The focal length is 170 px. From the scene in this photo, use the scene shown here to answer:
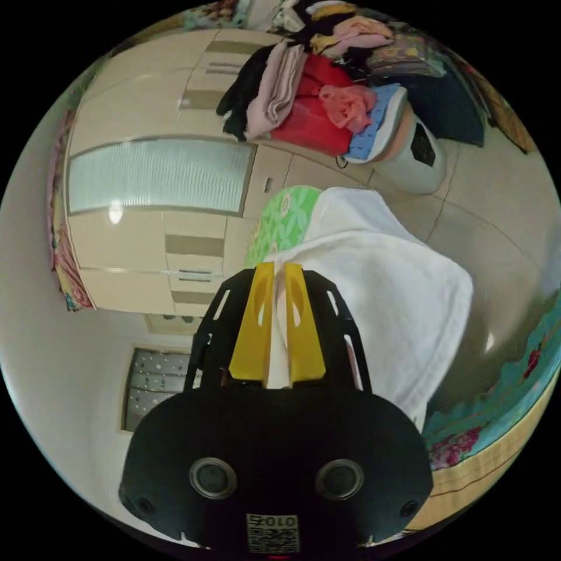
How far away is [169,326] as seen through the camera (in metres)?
2.526

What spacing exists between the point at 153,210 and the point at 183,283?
660 mm

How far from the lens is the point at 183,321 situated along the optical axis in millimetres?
2562

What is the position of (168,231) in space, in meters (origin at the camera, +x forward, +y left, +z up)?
(0.994, 0.840, 0.406)

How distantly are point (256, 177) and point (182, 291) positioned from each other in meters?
1.139

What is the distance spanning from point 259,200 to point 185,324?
2531 millimetres

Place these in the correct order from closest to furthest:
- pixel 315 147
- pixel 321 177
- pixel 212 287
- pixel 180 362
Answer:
1. pixel 315 147
2. pixel 321 177
3. pixel 212 287
4. pixel 180 362

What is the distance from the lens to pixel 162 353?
8.025ft

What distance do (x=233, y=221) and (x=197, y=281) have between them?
0.617 m

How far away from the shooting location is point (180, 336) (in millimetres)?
2749

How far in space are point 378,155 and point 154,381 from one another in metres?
3.725

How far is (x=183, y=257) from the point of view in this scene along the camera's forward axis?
3.795ft

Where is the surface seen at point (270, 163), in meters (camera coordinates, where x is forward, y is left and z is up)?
(0.897, 0.083, 0.805)

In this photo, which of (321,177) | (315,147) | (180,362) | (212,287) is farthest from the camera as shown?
(180,362)

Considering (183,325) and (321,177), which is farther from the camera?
(183,325)

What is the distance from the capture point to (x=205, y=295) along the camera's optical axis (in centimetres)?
144.9

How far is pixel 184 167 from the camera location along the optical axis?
2.559ft

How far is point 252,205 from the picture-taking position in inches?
41.84

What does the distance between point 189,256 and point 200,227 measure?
0.856 feet

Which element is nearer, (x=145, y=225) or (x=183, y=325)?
(x=145, y=225)

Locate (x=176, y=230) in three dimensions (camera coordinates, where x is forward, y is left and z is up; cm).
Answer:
(101.4, 77.3, 41.3)

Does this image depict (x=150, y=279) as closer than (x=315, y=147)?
No

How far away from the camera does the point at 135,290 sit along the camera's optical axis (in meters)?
1.175
